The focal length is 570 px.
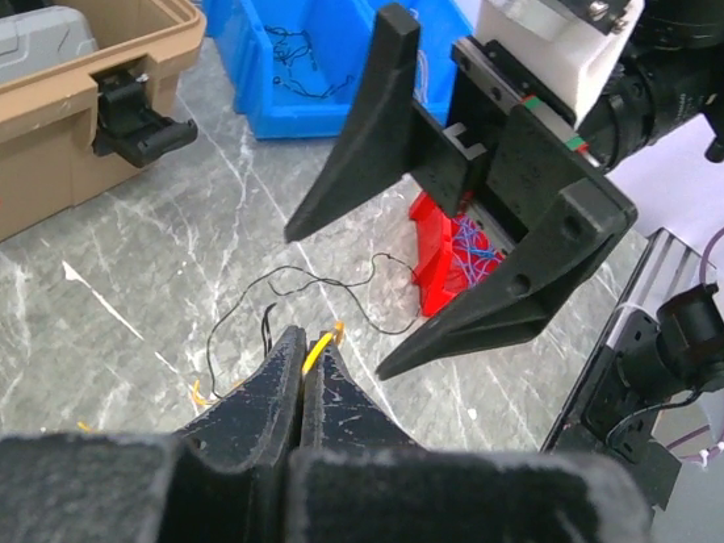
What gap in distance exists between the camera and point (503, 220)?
0.276 m

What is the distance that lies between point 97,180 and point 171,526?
0.524 meters

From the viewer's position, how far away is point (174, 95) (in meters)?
0.484

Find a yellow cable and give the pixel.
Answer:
(318, 349)

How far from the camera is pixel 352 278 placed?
58.4cm

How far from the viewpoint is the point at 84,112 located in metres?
0.393

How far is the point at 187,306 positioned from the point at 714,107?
407 mm

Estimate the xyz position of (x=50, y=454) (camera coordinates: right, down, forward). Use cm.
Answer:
(-1.9, 1.1, 3.3)

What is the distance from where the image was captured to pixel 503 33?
219 mm

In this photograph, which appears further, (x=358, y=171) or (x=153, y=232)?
(x=153, y=232)

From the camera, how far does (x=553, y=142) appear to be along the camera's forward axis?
0.658 feet

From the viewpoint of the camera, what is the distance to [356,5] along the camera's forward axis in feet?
2.159

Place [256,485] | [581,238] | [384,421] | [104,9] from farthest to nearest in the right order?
1. [104,9]
2. [581,238]
3. [384,421]
4. [256,485]

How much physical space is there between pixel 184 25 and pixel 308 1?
1.172 ft

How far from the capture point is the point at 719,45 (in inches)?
10.29

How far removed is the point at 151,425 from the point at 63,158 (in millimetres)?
222

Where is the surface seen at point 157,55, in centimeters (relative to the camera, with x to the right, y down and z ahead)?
(-15.0, -15.7, 40.6)

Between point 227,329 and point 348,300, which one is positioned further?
point 348,300
